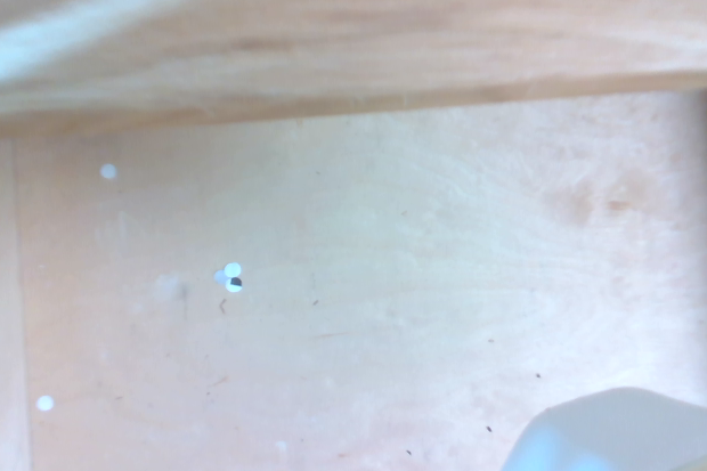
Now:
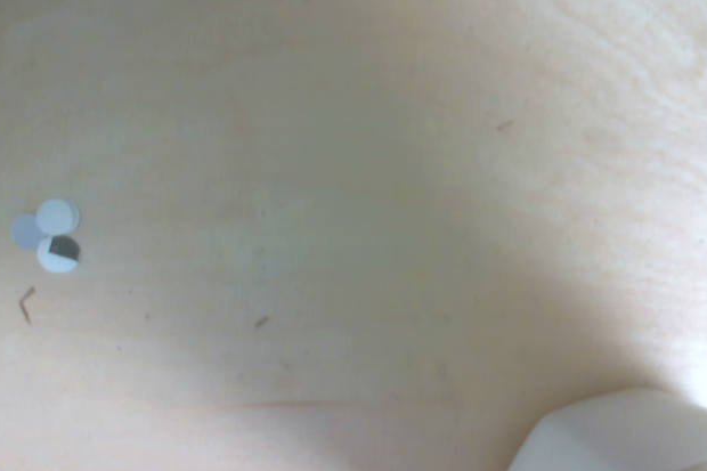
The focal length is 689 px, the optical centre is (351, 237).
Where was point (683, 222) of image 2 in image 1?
[482, 243]
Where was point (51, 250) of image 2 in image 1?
[231, 283]
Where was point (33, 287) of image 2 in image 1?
[225, 299]
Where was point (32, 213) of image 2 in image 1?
[222, 269]
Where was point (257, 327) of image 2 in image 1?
[314, 305]
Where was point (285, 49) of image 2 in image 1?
[314, 194]
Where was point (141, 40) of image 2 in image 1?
[258, 197]
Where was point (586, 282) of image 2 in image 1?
[446, 271]
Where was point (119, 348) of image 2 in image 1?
[260, 319]
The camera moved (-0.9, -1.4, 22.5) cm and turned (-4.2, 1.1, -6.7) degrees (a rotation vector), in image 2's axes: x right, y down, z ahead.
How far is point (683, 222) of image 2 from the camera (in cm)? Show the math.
In image 1: (482, 243)
Lens distortion: small
Without the rotation = (482, 243) rotated by (4.2, -1.1, 6.7) degrees = (470, 207)
Parallax in x = 470 − 683 = -213 px
Pixels from centre = 470 − 351 = 119 px
Depth = (focal length × move right − pixels from centre × move ahead) / parallax = (689 × (-0.9) − 119 × 22.5) / (-213) = (-620.1 − 2677.5) / (-213) = -3297.6 / (-213) = 15.5 cm
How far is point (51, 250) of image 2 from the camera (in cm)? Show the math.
In image 1: (231, 283)
Lens distortion: small
Without the rotation = (231, 283) rotated by (4.2, -1.1, 6.7) degrees = (216, 218)
Parallax in x = 216 − 51 = 165 px
Pixels from centre = 216 − 351 = -135 px
Depth = (focal length × move right − pixels from centre × move ahead) / parallax = (689 × (-0.9) − (-135) × 22.5) / 165 = (-620.1 − (-3037.5)) / 165 = 2417.4 / 165 = 14.7 cm
